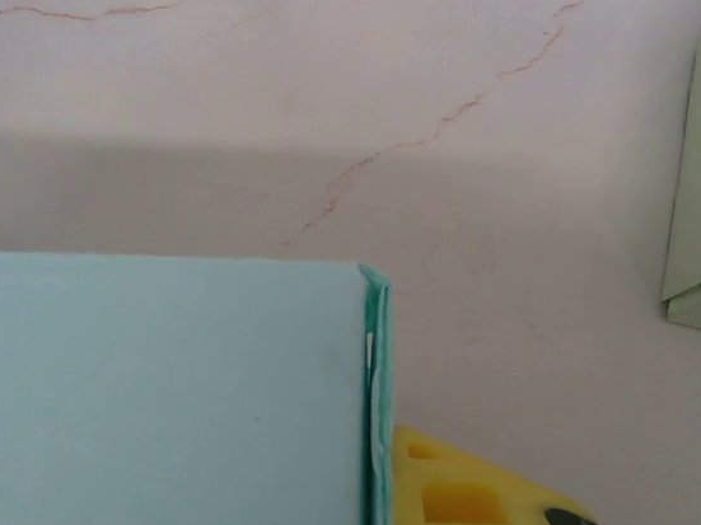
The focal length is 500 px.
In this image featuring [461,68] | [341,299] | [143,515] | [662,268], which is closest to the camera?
[143,515]

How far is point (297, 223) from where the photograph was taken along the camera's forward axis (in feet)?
0.55

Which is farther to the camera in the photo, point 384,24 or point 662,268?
point 384,24

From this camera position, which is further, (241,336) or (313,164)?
(313,164)

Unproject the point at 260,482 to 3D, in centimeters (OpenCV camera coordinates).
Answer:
(-1.2, 3.0, 6.8)

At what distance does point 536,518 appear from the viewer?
0.196ft

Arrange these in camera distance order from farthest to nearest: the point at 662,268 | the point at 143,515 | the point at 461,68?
the point at 461,68, the point at 662,268, the point at 143,515

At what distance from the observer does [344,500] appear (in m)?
0.06

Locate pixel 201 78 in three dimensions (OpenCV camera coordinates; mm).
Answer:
(-55, -68, 186)

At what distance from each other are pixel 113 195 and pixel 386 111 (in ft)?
0.32

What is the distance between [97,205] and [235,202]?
0.157ft

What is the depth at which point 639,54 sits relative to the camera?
0.594ft

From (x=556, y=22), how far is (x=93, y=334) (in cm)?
18.9

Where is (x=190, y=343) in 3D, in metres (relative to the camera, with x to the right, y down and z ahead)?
(-0.026, 0.013, 0.082)

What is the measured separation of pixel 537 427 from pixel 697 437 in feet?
0.15

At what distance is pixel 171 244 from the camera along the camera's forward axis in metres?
0.17

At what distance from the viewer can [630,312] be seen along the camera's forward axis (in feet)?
0.50

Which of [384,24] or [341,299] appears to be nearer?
[341,299]

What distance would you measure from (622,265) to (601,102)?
0.06m

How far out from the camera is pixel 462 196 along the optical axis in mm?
167

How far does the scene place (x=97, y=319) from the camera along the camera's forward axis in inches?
3.35

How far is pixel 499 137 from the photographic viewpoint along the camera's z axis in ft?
0.57

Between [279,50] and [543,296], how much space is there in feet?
0.42
